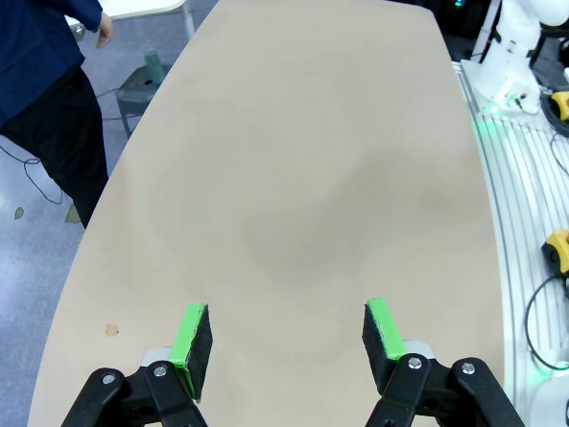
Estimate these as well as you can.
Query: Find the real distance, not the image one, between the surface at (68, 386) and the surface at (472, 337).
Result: around 20.2 inches
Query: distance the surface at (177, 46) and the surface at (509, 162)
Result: around 92.7 inches
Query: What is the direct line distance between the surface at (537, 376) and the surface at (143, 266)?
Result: around 26.0 inches
